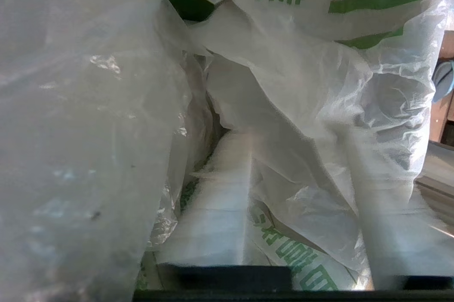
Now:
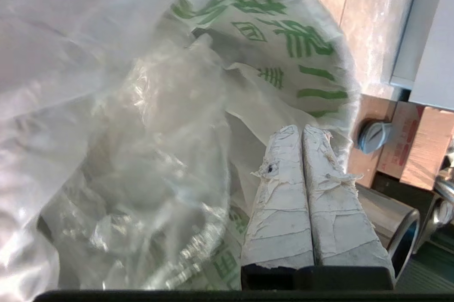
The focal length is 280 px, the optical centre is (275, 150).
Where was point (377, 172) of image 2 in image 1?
[447, 122]
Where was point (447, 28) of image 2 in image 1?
out of view
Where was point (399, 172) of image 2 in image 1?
out of view
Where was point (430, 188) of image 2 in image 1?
out of view
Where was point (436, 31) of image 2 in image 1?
out of view
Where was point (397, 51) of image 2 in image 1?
out of view
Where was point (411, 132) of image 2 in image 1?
out of view
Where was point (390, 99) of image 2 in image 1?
out of view
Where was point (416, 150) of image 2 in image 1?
out of view
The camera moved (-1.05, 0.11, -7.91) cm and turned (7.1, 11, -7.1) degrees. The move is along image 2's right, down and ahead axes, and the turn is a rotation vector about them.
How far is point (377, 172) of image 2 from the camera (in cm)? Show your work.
In image 1: (447, 122)
Lens distortion: small
Without the rotation = (447, 122) rotated by (-7.1, -11, 7.1) degrees = (380, 174)
Shift in x = 380 - 377 = 3 px, too small to triangulate
Depth by eye: about 115.8 cm
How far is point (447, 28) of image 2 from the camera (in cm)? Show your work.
In image 1: out of view, so can't triangulate
Depth by eye: about 80.9 cm
